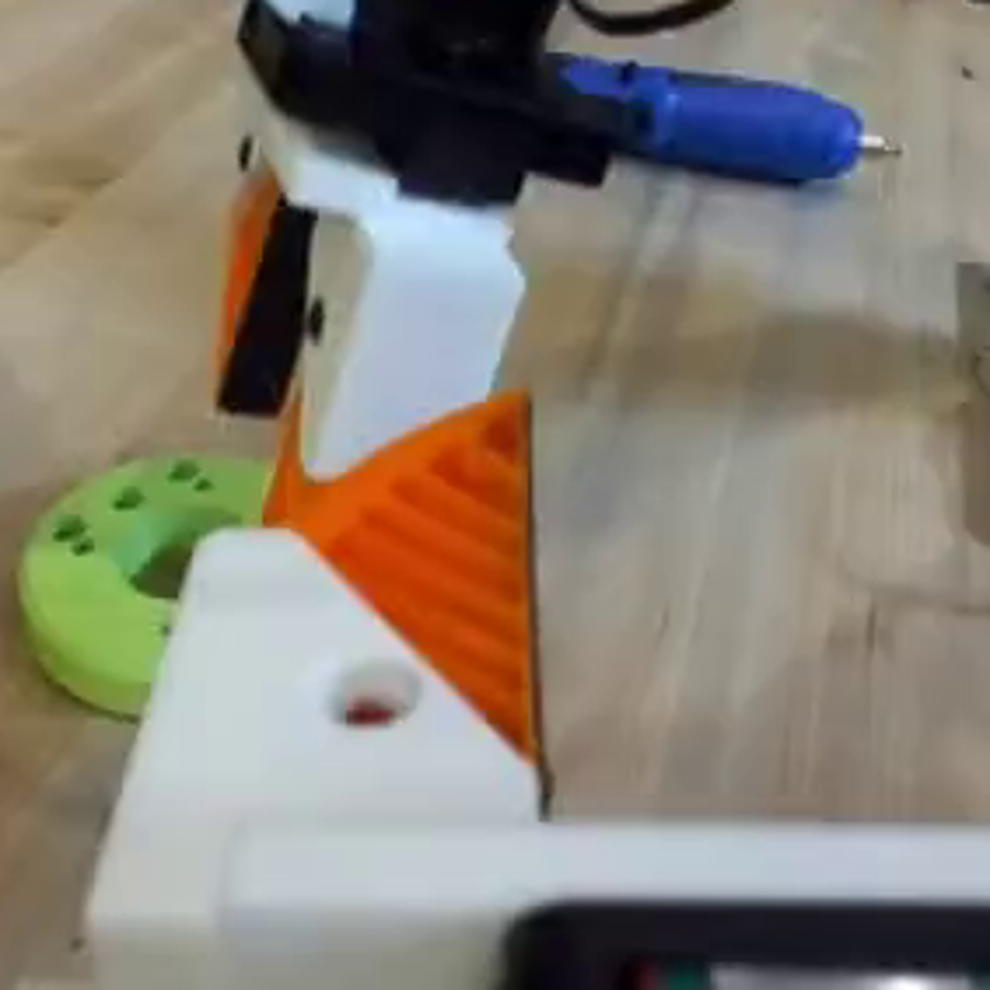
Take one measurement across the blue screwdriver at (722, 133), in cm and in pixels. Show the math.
Actual size ≈ 4.7 cm
Opposite edges: (717, 173), (731, 77)
Size in pixels = √((731 - 717)² + (173 - 77)²) = 97 px
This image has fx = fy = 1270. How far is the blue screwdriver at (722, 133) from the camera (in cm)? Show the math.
Distance from the camera = focal length · actual size / size in pixels = 1270 · 4.7 / 97 = 61.5 cm
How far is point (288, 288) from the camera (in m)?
0.312
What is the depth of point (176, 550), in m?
0.374
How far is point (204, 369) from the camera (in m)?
0.456
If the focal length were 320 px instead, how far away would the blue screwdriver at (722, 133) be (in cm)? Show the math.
Distance from the camera = focal length · actual size / size in pixels = 320 · 4.7 / 97 = 15.5 cm
